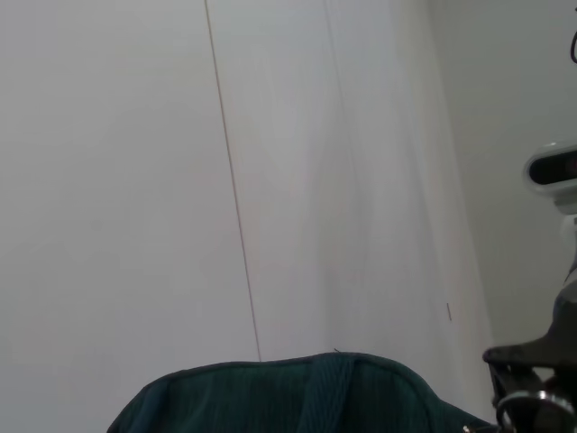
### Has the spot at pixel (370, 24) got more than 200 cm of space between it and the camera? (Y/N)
N

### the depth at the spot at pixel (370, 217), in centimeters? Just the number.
100.3

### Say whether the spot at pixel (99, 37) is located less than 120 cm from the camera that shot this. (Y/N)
Y

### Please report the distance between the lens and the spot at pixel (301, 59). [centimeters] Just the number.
90.2

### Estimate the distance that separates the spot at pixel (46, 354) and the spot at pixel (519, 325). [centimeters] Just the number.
133.9

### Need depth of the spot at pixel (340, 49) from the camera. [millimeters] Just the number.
1038

